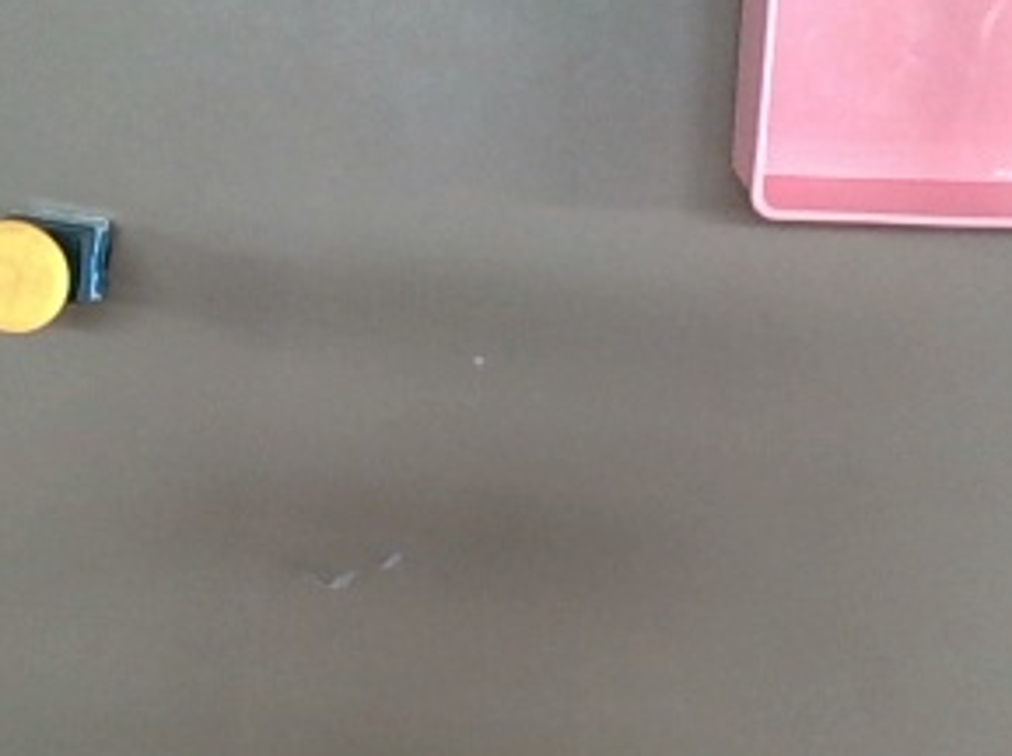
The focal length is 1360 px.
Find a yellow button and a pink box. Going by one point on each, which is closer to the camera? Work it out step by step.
Yellow button: at (12, 271), depth ~ 46.8 cm
Pink box: at (954, 61), depth ~ 53.1 cm
Compare the depths: 46.8 < 53.1
Closer to the camera: yellow button
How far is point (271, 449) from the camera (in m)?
0.566
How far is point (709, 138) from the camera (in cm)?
53.8
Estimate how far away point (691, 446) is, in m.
0.568
